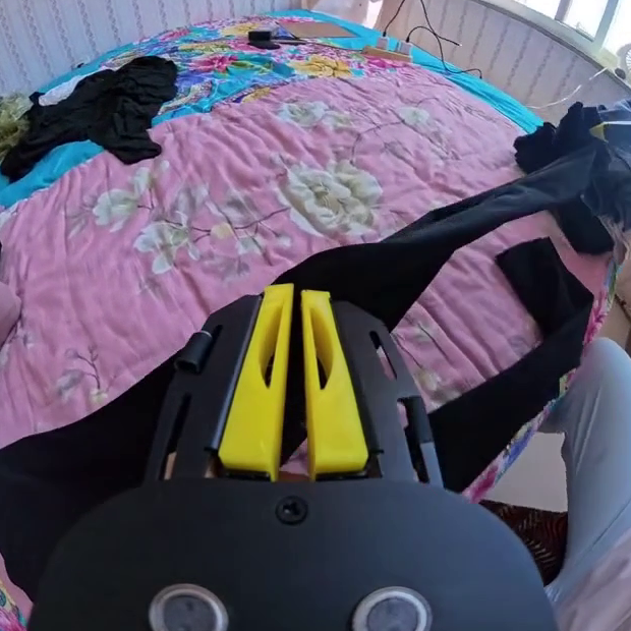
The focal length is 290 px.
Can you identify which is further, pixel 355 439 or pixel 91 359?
pixel 91 359

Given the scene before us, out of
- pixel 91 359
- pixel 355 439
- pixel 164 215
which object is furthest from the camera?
pixel 164 215

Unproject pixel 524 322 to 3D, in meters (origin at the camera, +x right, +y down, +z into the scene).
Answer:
(0.331, 0.018, 0.387)

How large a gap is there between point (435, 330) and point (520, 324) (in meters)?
0.156

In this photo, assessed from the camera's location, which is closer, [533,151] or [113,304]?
[113,304]

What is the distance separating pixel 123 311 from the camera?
344mm

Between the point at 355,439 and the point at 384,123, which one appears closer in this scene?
the point at 355,439

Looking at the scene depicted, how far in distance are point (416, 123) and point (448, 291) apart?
47.8 cm

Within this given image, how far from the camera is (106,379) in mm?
304

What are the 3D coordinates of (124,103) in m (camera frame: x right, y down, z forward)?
(-0.524, -0.570, 0.534)

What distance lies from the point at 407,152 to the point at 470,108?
44.9cm

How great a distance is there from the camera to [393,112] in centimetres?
59.6

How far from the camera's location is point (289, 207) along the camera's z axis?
45.2 cm

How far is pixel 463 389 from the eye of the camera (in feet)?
1.132

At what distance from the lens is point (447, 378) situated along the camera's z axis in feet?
1.152

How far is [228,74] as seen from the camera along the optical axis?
26.07 inches

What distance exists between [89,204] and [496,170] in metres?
0.882

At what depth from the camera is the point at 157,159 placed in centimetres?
46.6

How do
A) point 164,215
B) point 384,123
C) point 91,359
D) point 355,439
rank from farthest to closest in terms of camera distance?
point 384,123 → point 164,215 → point 91,359 → point 355,439

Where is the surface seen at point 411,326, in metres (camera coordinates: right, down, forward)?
(0.131, 0.016, 0.380)

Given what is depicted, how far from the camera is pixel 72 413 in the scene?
27.8 centimetres

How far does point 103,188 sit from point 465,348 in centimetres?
69.0

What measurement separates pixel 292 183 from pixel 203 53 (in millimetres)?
893
